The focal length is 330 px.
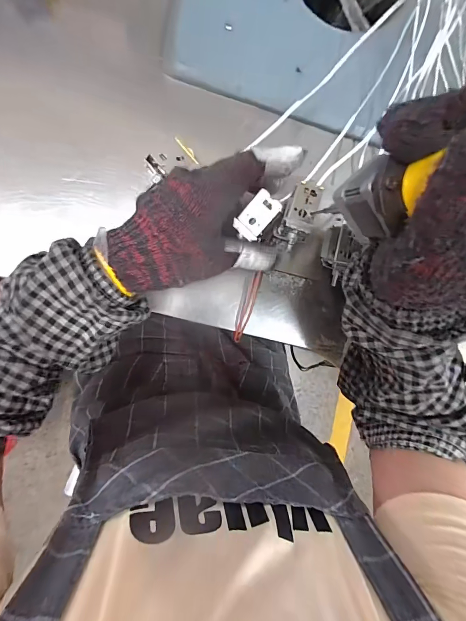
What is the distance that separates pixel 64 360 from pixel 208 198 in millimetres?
168

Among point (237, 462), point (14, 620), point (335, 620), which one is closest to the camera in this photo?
point (14, 620)

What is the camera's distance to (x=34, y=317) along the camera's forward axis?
236 millimetres

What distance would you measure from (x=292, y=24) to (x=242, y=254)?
0.253 meters

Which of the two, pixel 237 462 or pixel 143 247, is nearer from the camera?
pixel 143 247

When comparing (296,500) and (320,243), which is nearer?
(296,500)

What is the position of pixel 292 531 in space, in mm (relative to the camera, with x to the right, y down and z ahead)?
(42, 157, 236)

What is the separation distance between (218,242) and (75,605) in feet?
0.777

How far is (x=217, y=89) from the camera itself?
0.332 metres

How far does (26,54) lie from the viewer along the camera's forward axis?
0.364 m

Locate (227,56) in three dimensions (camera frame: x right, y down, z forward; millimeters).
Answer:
(-6, -253, 329)

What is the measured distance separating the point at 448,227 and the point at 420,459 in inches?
10.59

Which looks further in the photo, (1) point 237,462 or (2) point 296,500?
(1) point 237,462

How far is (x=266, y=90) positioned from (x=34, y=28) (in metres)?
0.259

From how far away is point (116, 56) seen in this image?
397 mm

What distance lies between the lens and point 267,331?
1.159 ft

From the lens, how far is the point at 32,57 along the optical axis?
1.210 feet

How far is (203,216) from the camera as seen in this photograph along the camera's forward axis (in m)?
0.244

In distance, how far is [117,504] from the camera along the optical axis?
0.231 m

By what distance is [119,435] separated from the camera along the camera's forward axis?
336 mm

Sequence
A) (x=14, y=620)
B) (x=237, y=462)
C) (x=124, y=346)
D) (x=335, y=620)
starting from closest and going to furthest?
1. (x=14, y=620)
2. (x=335, y=620)
3. (x=237, y=462)
4. (x=124, y=346)

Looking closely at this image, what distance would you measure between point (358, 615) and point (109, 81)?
55.9 centimetres

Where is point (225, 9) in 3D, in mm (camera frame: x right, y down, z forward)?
(-8, -295, 325)
